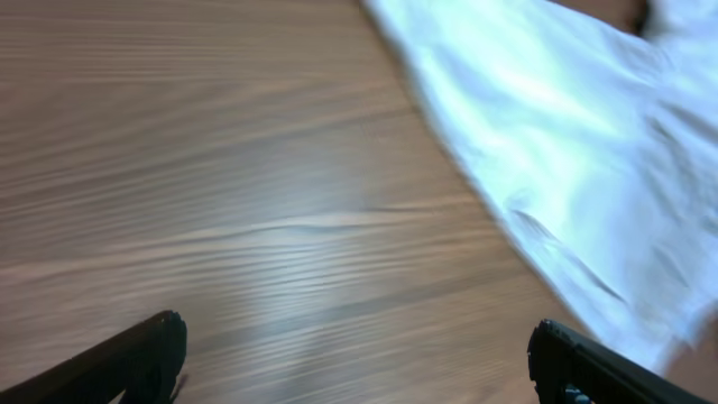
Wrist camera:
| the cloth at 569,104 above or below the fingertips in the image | above |
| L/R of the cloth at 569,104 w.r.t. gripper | right |
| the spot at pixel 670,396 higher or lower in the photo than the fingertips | lower |
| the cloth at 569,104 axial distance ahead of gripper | 34.9 centimetres |
